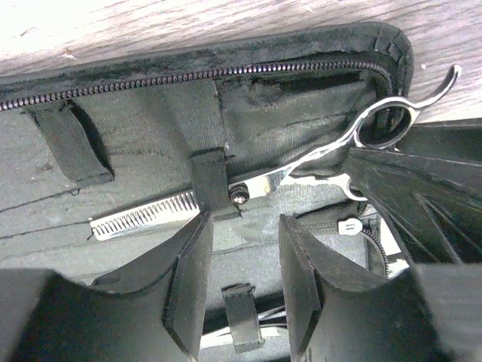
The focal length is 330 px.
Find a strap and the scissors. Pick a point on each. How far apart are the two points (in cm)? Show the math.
Strap: at (237, 293), depth ≈ 19.5 cm
Scissors: at (253, 188), depth ≈ 14.8 cm
Gap across the image ≈ 6.5 cm
Depth gap = 19.5 - 14.8 = 4.7 cm
Total distance = sqrt(gap across the image^2 + depth gap^2) = sqrt(6.5^2 + 4.7^2) = 8.0 cm
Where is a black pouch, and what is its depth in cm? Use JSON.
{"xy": [67, 143], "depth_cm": 12.3}
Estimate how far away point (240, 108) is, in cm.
12.6
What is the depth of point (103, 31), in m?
0.11
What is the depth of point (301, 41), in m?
0.12
